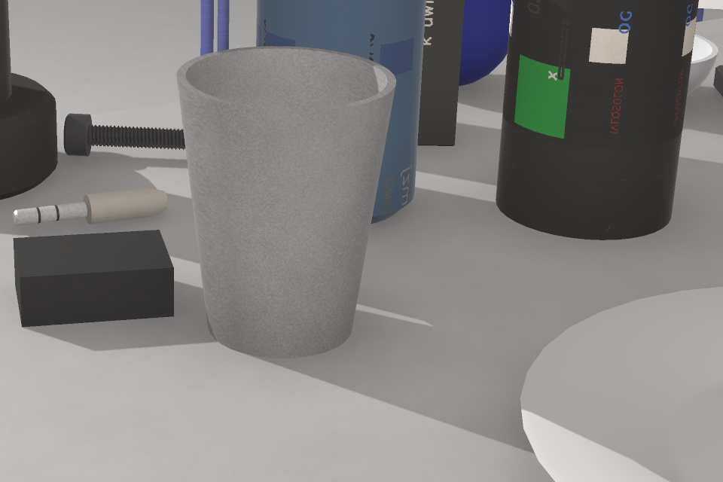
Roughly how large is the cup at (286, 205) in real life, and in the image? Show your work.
Physical span ≈ 11.1 cm
Endpoints: (286, 46), (286, 358)
Span in the image = 358 − 46 = 312 px
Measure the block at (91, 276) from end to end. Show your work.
Physical span ≈ 5.5 cm
Endpoints: (15, 282), (173, 271)
Span in the image = √((173 − 15)² + (282 − 271)²) = 158 px
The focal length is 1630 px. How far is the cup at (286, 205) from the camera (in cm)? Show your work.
Depth = focal length × physical span / span in the image = 1630 × 11.1 / 312 = 58.0 cm
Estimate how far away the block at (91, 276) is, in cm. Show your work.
Depth = focal length × physical span / span in the image = 1630 × 5.5 / 158 = 56.7 cm
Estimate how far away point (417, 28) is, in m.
0.655
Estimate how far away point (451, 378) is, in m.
0.553
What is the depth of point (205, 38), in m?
2.489
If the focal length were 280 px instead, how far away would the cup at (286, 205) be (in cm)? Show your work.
Depth = focal length × physical span / span in the image = 280 × 11.1 / 312 = 10.0 cm
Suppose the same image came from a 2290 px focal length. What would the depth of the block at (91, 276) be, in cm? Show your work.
Depth = focal length × physical span / span in the image = 2290 × 5.5 / 158 = 79.7 cm
